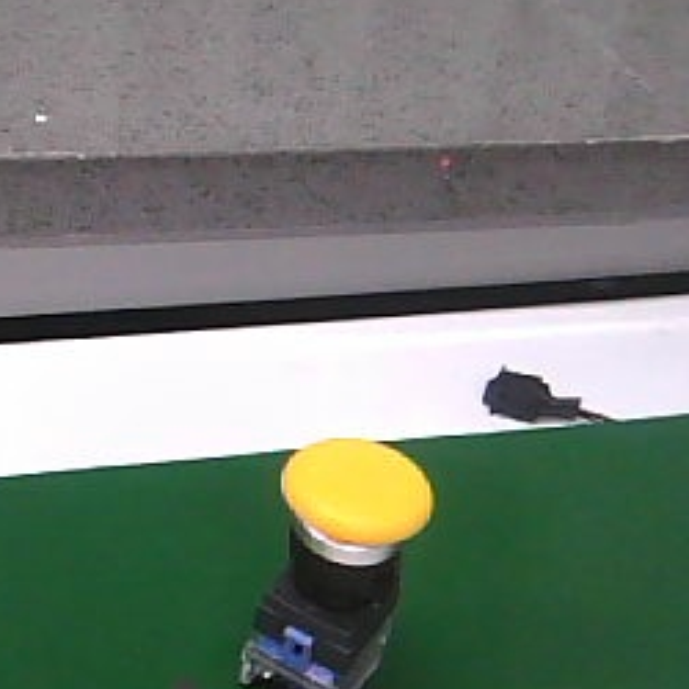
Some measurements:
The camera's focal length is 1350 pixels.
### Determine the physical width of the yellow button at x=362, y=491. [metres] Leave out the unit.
0.036

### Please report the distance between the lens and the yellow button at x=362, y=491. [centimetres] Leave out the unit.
33.3

